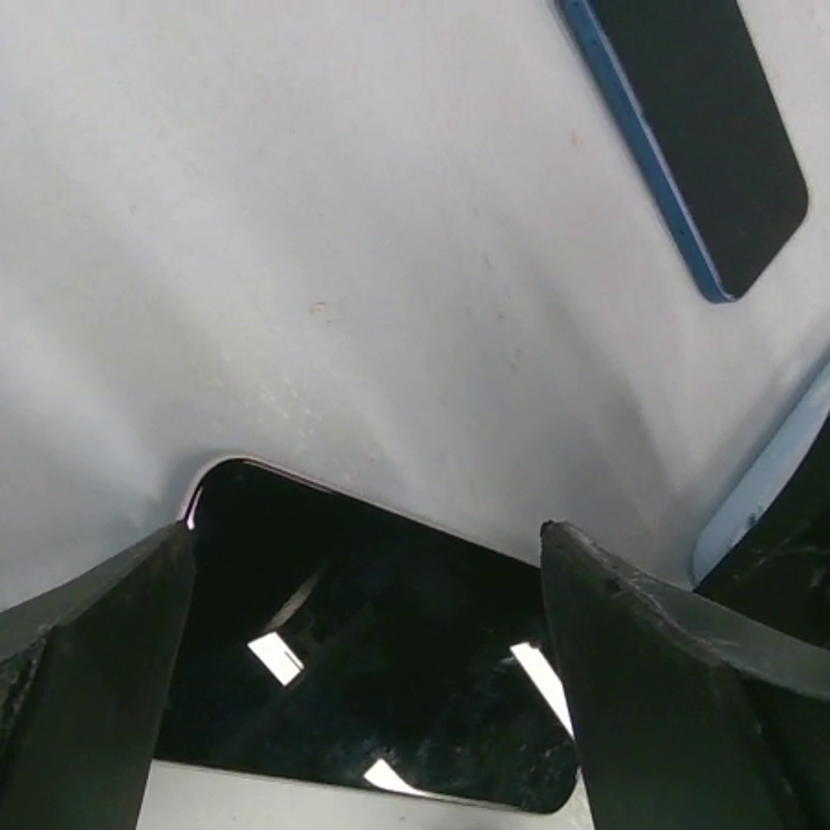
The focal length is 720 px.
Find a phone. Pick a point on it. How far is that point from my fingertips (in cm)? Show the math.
Where the fingertips would meet: at (360, 530), depth ≈ 14.9 cm
Phone: at (365, 649), depth ≈ 18.3 cm
Ahead = object depth − fingertip depth = 18.3 − 14.9 = 3.4 cm
Right of the fingertips ≈ 0.1 cm
Down from the fingertips ≈ 3.4 cm
Total distance = √(ahead² + right² + down²) = √(3.4² + 0.1² + 3.4²) = 4.8 cm
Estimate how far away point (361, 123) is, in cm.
18.5
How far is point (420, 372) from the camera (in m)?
0.195
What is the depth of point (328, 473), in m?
0.182
